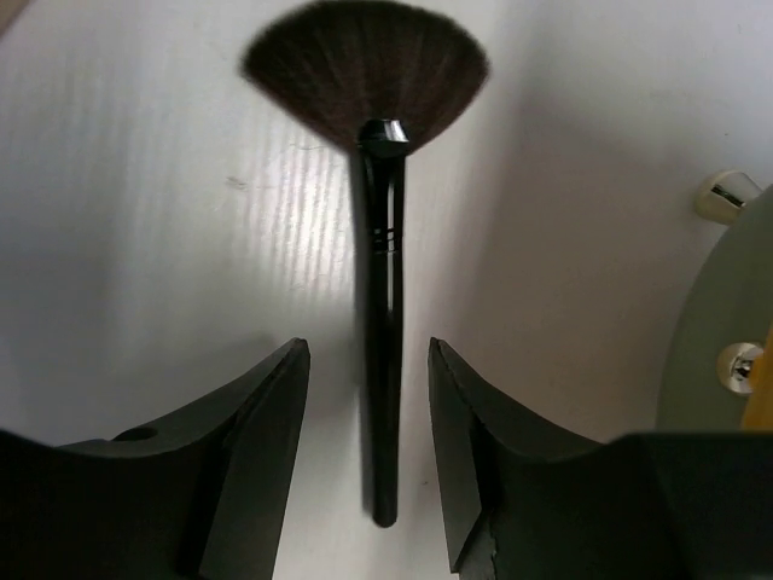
the fan brush forward offset from the fingertips along the tool axis = 74 millimeters
the fan brush left-right offset from the jaws = 3 millimeters to the right
